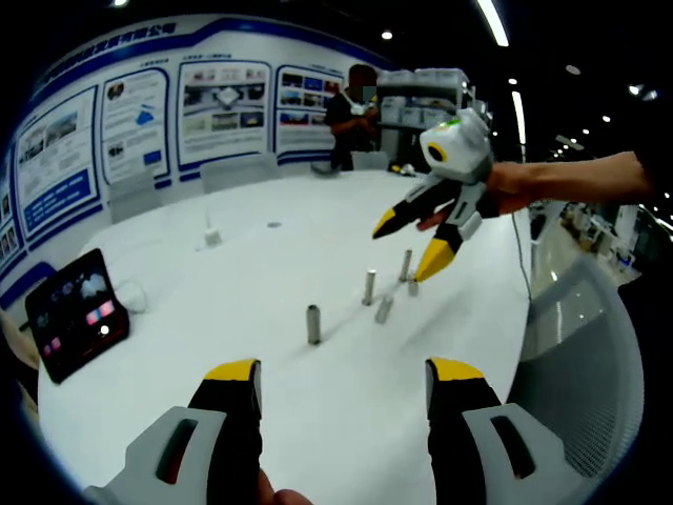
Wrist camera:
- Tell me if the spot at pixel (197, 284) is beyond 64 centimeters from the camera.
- No
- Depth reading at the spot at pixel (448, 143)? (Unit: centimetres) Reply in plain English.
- Maybe 19.2 centimeters.
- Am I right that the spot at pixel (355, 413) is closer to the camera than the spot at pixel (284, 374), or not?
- Yes
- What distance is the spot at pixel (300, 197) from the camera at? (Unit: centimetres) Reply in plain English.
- About 80.9 centimeters from the camera.
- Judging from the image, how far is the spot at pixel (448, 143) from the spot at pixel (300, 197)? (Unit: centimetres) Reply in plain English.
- That's roughly 67.9 centimeters.
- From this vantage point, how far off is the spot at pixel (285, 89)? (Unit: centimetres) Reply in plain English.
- Around 179.9 centimeters.
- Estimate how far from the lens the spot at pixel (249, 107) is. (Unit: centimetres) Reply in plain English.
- Its depth is about 166.9 centimeters.
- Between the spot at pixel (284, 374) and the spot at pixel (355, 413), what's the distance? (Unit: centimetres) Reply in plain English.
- ~8.8 centimeters
